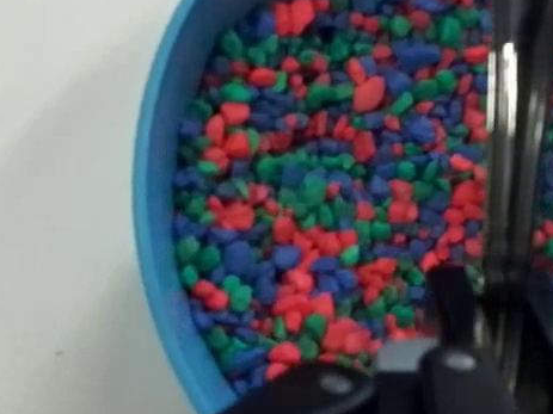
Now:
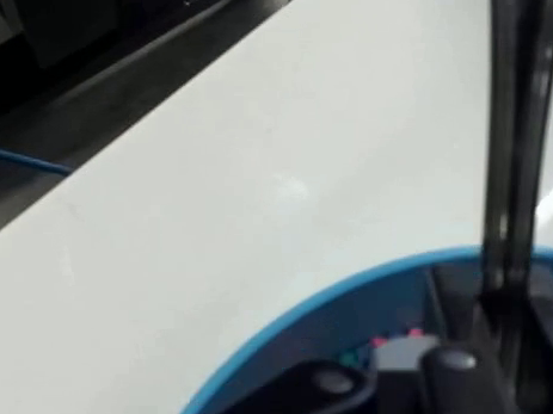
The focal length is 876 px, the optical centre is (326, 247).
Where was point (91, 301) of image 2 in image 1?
out of view
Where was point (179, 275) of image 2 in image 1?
out of view
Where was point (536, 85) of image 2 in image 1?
moved
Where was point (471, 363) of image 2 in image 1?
on the gripper
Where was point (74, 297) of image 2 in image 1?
out of view
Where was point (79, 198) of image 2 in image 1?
out of view
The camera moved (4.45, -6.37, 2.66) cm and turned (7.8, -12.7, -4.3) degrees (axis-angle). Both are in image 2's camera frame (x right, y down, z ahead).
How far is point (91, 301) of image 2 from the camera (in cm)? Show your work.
Match in image 1: out of view, so can't triangulate
Depth ≈ 23.8 cm
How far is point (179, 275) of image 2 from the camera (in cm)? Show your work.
Match in image 1: out of view, so can't triangulate
Depth ≈ 24.4 cm
